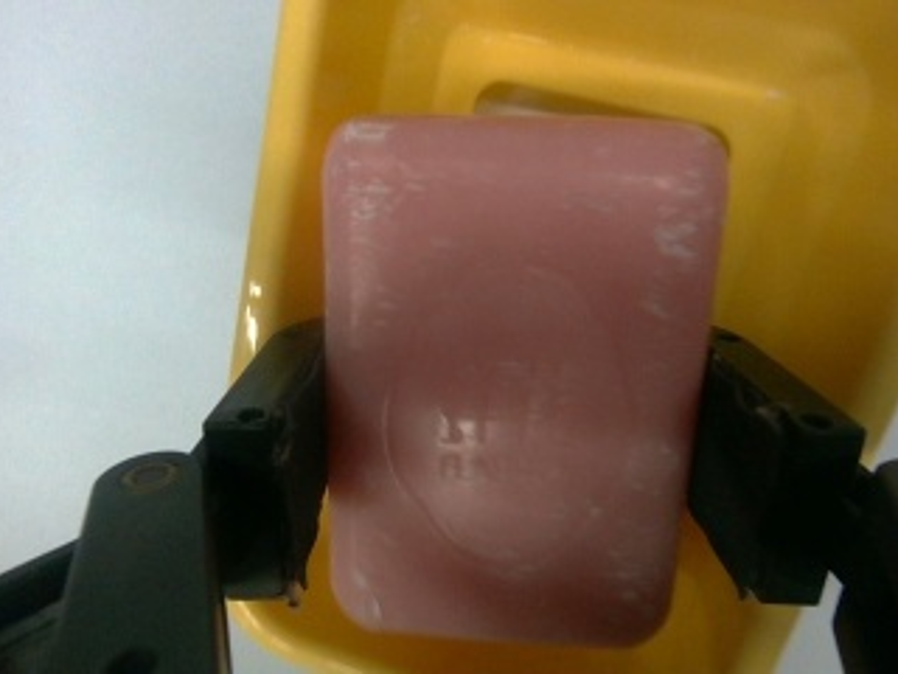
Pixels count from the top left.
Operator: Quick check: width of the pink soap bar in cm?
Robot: 4.3
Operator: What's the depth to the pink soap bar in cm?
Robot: 6.6
